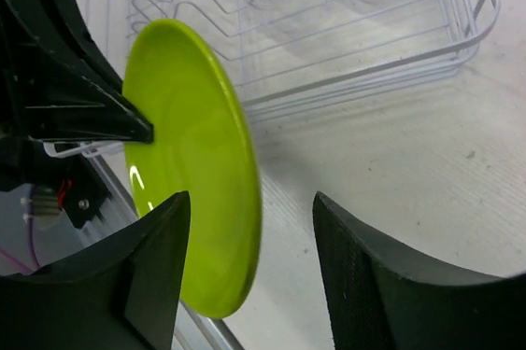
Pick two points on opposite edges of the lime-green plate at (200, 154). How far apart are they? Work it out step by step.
Physical size ≈ 14.0 cm
Edges: (159, 20), (224, 316)
Size in the image = √((224 − 159)² + (316 − 20)²) = 303 px
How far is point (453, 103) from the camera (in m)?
0.30
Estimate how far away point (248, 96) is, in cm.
39.9
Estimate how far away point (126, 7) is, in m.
0.53
